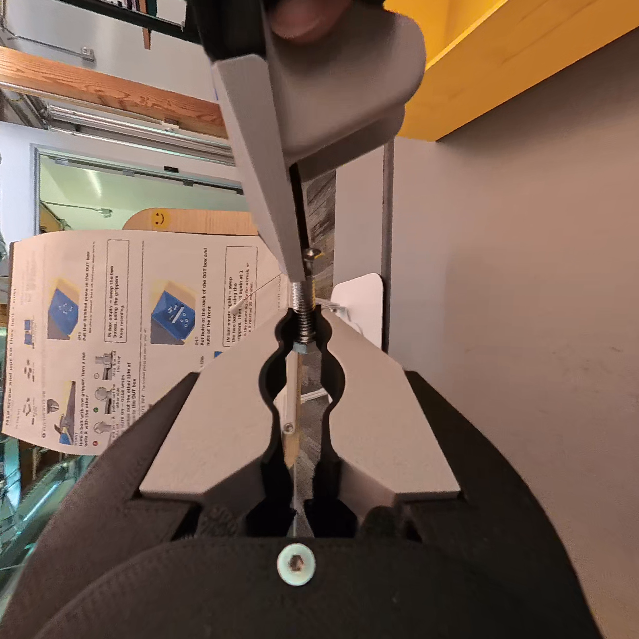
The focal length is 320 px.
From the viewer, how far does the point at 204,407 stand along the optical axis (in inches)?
3.19

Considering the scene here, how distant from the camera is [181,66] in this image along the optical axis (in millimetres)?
4394

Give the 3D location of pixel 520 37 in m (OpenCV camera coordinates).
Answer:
(0.128, -0.179, 0.228)

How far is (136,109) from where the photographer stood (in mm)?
2487

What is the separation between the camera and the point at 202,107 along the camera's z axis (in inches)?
103.50

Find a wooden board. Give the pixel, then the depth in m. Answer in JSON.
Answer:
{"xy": [203, 222], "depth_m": 0.410}

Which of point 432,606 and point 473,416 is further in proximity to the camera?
point 473,416

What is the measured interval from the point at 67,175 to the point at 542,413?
16.021 ft

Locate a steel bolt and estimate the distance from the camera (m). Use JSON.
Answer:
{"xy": [302, 308], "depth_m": 0.132}

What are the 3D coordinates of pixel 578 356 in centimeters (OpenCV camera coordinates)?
(18.3, 2.8, 23.8)

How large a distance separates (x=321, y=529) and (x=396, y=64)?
13.87 inches

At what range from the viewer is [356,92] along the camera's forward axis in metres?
0.099

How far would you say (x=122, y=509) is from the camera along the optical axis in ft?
0.189

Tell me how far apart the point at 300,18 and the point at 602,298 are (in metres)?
0.249

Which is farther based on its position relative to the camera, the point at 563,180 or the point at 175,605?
the point at 563,180

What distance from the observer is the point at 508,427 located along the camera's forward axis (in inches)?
11.06

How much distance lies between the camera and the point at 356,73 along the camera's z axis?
0.323ft

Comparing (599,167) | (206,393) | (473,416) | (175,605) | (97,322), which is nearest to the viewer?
(175,605)

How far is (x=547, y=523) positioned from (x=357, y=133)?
0.136 meters
